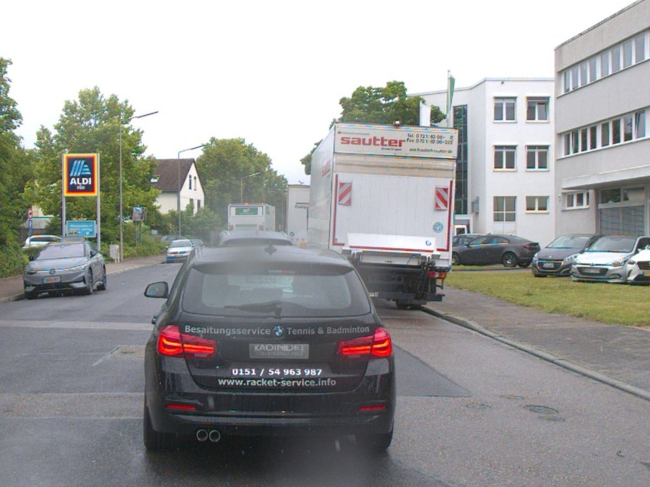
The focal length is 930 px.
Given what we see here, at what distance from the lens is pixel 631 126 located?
48.8m

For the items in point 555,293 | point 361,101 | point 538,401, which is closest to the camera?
point 538,401

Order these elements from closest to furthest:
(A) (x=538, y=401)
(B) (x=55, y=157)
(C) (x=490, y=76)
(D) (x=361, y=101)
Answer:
(A) (x=538, y=401)
(B) (x=55, y=157)
(C) (x=490, y=76)
(D) (x=361, y=101)

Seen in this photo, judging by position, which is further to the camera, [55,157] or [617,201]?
[55,157]

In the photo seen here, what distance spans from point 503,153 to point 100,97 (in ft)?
101

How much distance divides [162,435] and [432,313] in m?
15.4

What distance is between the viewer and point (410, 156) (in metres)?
19.3

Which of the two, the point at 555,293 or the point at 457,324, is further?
the point at 555,293

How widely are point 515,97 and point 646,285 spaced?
5090 cm

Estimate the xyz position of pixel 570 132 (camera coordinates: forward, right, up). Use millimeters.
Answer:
(57241, 14698, 6382)

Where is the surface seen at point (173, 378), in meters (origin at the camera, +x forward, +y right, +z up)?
(5.76, -0.95, -0.81)

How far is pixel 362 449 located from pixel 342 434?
196 mm

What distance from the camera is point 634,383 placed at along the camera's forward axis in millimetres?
10804

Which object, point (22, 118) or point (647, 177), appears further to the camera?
point (647, 177)

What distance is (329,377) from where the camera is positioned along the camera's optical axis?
5.81 meters

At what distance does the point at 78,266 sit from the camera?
83.6 ft

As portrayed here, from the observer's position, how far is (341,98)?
249 feet

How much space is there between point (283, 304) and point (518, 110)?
226ft

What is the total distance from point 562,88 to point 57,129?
34.1m

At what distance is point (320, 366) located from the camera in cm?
593

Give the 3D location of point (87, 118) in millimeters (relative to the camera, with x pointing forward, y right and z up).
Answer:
(65061, -16946, 8538)

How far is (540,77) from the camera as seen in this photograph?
239 ft

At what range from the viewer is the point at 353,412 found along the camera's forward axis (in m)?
5.84
